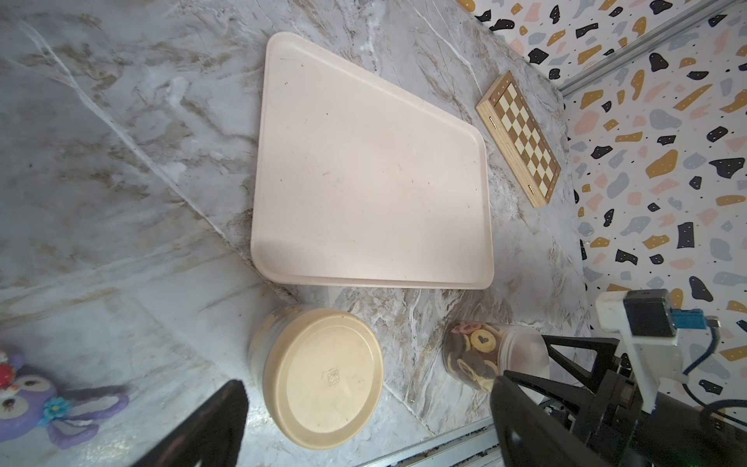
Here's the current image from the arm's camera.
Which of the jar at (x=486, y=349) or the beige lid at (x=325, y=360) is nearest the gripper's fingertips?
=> The beige lid.
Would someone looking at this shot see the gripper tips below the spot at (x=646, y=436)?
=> No.
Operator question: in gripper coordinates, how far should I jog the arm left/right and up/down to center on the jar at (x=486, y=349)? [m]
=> Right by 0.141 m and down by 0.160 m.
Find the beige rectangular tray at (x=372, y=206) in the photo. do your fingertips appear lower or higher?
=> Lower.
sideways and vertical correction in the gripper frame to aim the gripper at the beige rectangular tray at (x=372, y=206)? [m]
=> Right by 0.004 m and down by 0.024 m.
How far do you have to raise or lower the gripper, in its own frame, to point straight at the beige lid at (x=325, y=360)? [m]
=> Down by 0.051 m.
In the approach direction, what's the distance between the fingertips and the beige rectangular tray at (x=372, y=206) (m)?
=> 0.255 m.
